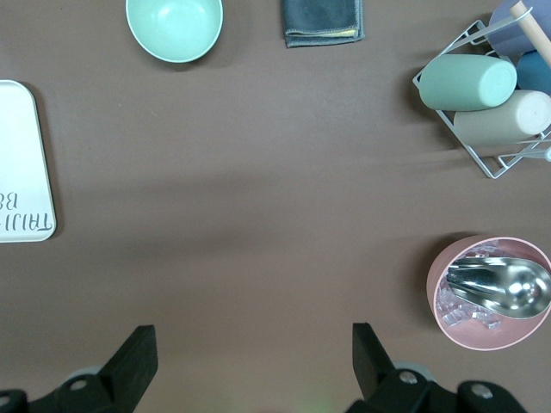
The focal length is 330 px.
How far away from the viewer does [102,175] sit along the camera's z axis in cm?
56.6

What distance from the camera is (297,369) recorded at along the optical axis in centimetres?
65.4

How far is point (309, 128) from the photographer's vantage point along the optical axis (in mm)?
559

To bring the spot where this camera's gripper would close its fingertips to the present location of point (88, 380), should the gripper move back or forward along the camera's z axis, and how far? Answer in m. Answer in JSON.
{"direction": "back", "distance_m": 0.058}

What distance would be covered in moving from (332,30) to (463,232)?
419 mm

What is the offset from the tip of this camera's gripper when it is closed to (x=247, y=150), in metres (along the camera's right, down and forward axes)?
(-0.040, -0.157, 0.400)

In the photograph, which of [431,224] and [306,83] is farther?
[431,224]

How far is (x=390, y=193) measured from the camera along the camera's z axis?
585mm

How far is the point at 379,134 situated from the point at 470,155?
0.166 m

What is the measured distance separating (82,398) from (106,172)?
538mm

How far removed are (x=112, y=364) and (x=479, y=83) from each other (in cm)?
46.0

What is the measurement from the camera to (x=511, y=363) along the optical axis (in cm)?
66.3

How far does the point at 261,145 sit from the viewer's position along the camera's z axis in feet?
1.847

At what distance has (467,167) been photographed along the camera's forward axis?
0.578m

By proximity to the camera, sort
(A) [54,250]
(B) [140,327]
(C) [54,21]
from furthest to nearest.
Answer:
(A) [54,250], (C) [54,21], (B) [140,327]

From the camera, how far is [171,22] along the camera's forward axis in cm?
51.1

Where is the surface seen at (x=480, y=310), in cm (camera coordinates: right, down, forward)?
(36.0, 18.1, 58.4)

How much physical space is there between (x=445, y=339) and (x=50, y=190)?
0.779 m

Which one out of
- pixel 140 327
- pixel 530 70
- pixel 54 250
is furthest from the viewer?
pixel 54 250

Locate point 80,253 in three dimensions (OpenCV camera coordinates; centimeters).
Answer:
(-35.4, 8.2, 59.4)

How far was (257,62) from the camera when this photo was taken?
535 millimetres

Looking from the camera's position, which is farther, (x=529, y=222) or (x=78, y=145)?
(x=529, y=222)

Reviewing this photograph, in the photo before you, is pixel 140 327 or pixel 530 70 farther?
pixel 530 70

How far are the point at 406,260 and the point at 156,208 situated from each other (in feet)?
1.511

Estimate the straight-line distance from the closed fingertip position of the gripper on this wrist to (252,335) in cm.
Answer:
50.8

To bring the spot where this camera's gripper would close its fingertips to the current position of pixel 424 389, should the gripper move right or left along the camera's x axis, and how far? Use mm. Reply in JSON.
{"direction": "right", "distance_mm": 55}

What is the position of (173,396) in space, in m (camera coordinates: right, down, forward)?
(-0.208, 0.377, 0.661)
